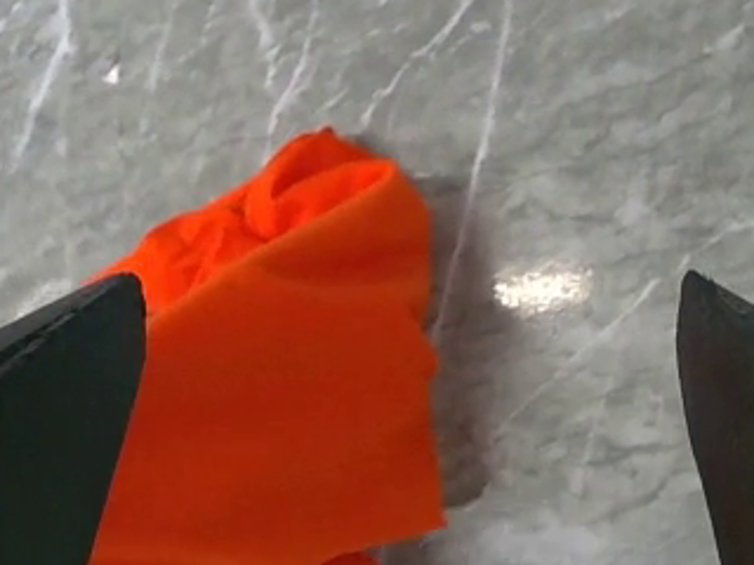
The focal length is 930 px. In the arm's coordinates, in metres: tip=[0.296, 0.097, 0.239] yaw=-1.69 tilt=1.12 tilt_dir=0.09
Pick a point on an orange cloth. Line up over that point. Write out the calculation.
Orange cloth: pixel (281, 439)
Where the gripper would land: (663, 347)
Gap right in the image ≈ -0.118 m
Gap up in the image ≈ -0.032 m
Image right, in the arm's axes = (cos(yaw), sin(yaw)) = (cos(-1.69), sin(-1.69)) = (-0.119, -0.993)
Image up, in the arm's axes = (-sin(yaw), cos(yaw)) = (0.993, -0.119)
Move = gap right * image right + gap up * image up = -0.118 * (-0.119, -0.993) + (-0.032) * (0.993, -0.119) = (-0.018, 0.121) m
Goal = tip + move = (0.296, 0.097) + (-0.018, 0.121) = (0.278, 0.218) m
Distance to move = sqrt((-0.018)^2 + 0.121^2) = 0.122 m
Already lined up (within 0.02 m)? 0.122 >= 0.02, so no
